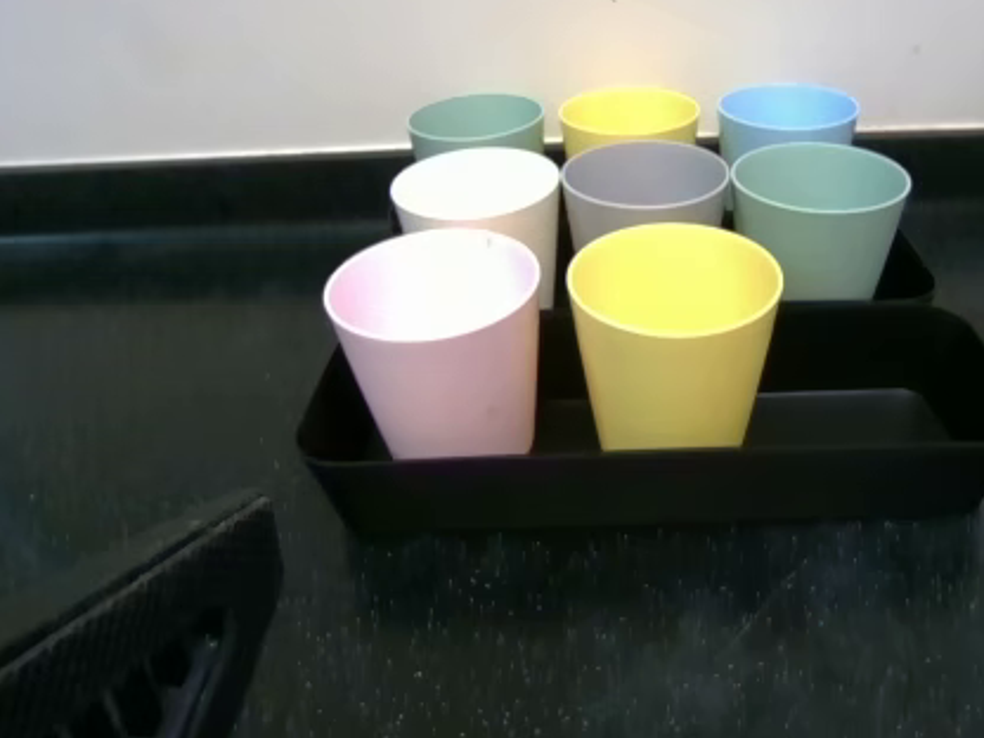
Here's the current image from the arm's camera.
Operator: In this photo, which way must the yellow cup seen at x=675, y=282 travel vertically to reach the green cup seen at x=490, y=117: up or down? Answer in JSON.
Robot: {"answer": "up"}
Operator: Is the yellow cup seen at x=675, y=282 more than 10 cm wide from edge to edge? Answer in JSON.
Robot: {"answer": false}
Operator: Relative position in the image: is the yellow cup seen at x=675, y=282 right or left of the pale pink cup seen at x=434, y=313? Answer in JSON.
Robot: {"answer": "right"}
